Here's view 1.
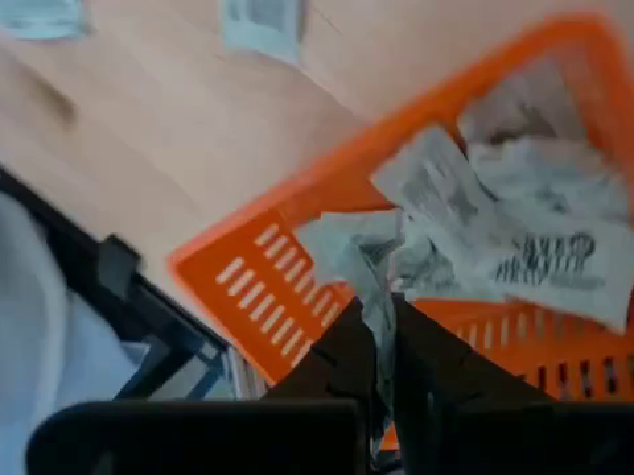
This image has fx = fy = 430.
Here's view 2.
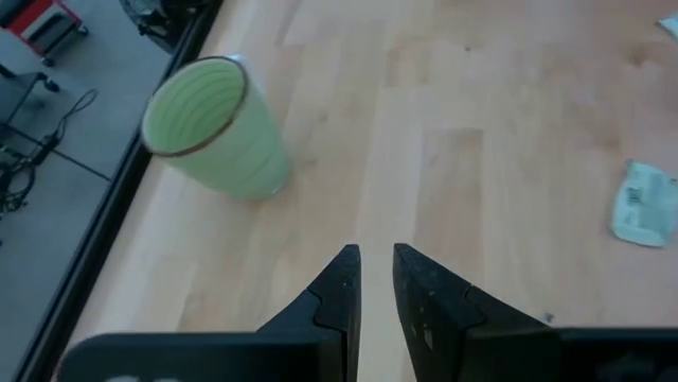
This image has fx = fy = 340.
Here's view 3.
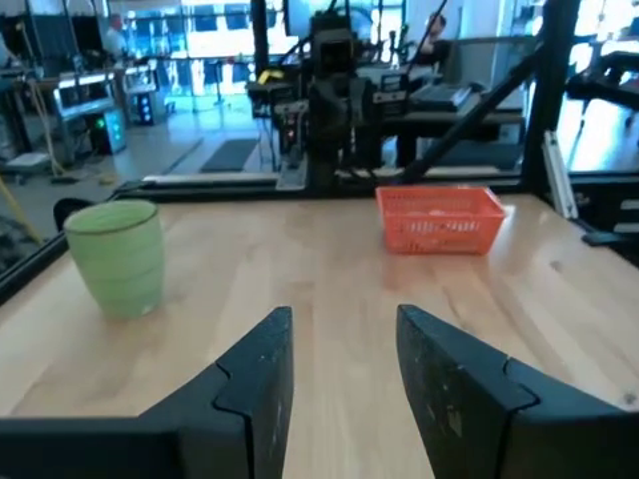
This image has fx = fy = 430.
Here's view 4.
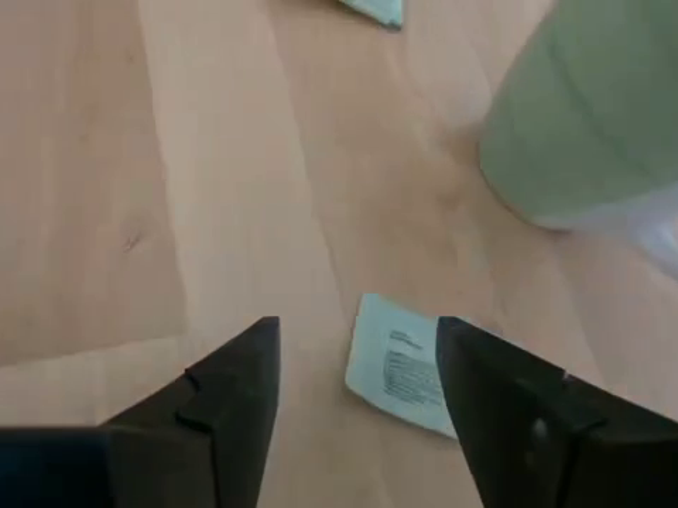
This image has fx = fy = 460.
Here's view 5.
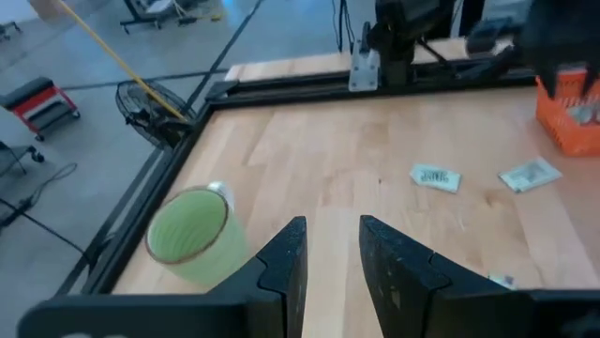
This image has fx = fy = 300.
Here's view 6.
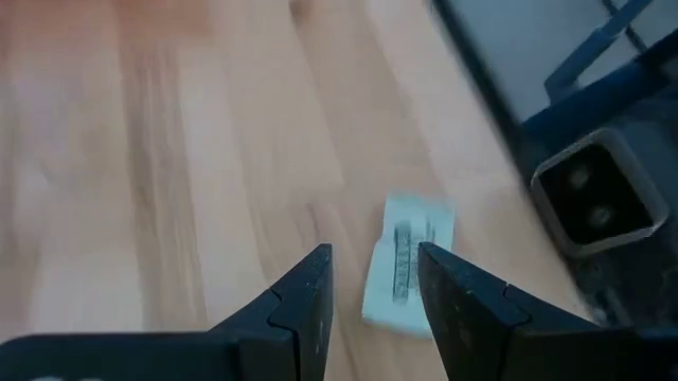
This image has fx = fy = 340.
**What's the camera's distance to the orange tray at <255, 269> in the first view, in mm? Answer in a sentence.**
It's roughly 178 mm from the lens.

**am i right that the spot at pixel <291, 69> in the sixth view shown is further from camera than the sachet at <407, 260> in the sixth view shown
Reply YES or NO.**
YES.

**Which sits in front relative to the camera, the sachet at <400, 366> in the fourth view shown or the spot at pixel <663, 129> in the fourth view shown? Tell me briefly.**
the spot at pixel <663, 129> in the fourth view shown

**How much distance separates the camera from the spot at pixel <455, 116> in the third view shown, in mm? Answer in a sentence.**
That's 1095 mm.

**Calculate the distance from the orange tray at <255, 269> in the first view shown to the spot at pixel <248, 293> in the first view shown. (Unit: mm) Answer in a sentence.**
It's about 10 mm.

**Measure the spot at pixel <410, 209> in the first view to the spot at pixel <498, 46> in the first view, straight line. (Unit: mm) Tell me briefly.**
Roughly 58 mm in a straight line.

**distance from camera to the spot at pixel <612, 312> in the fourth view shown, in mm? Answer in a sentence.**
It's about 180 mm away.

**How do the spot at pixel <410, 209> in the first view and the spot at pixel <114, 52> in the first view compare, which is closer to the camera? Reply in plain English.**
Should be the spot at pixel <410, 209> in the first view.

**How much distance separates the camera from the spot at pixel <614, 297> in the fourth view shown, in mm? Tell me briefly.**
Somewhere near 184 mm.

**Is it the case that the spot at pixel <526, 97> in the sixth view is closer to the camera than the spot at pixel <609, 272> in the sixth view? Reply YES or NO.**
NO.

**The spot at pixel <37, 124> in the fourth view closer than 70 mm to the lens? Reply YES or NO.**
NO.

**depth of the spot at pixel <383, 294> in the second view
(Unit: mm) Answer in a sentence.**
Its depth is about 247 mm.

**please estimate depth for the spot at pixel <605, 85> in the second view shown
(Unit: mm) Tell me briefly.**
Roughly 268 mm from the viewpoint.

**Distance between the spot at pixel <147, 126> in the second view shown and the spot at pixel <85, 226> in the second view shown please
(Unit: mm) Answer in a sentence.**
They're about 1771 mm apart.

